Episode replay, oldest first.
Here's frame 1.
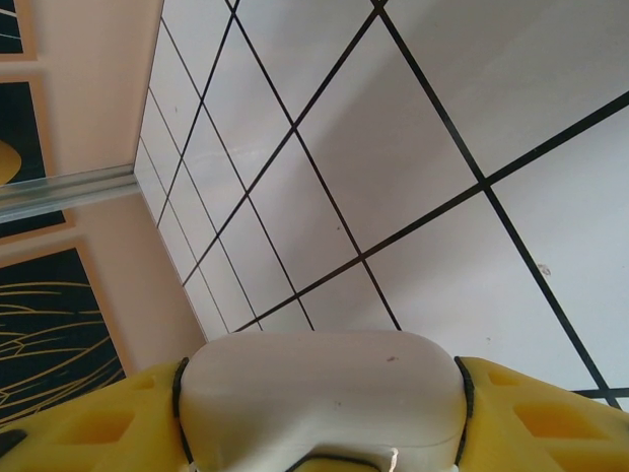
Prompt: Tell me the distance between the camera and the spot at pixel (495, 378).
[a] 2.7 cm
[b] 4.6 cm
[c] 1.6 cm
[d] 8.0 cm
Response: [d]

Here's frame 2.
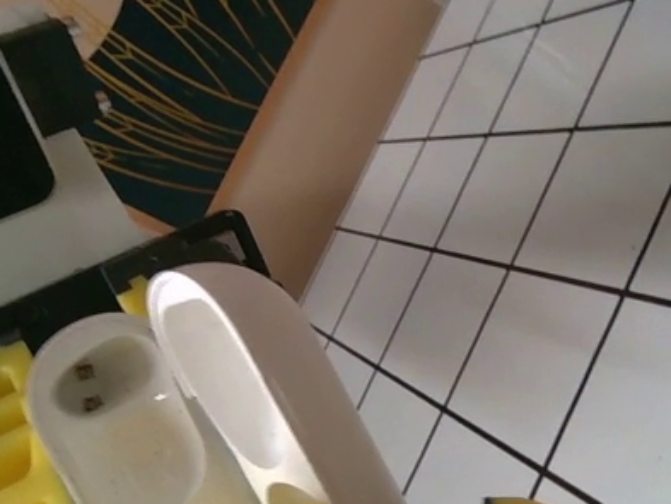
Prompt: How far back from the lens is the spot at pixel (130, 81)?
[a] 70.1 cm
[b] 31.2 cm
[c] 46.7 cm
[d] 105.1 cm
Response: [a]

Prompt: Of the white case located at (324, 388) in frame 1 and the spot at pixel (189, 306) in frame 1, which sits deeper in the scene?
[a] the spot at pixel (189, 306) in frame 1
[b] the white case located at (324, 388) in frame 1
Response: [a]

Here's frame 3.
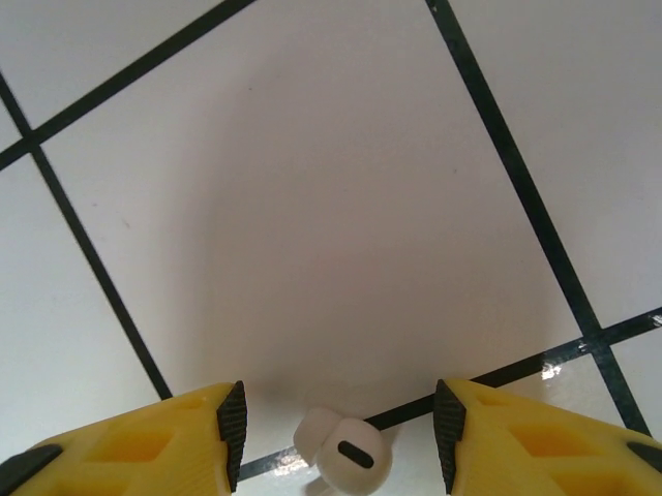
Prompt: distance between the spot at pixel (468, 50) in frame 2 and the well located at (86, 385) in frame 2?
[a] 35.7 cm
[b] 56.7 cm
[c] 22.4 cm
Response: [b]

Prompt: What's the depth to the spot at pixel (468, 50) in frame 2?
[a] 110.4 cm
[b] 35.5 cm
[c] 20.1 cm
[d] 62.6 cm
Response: [d]

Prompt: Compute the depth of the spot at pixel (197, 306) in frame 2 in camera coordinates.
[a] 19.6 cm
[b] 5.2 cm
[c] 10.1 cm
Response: [c]

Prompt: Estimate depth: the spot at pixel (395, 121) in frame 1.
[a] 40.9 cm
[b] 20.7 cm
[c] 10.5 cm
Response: [b]

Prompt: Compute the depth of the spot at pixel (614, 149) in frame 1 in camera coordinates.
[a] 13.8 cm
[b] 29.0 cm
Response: [a]

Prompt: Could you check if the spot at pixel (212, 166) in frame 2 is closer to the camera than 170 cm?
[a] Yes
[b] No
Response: [a]

